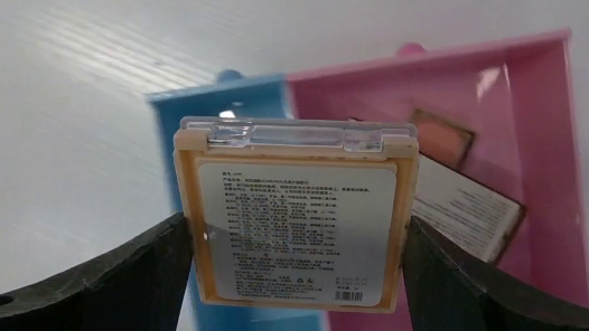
If a person described the brown palette at pixel column 470, row 205 as being to the left of the orange palette at pixel column 298, row 219 here, did they make an error? yes
If the robot grabbed the brown palette at pixel column 470, row 205 when it meant to grab the orange palette at pixel column 298, row 219, did it err to the left or right? right
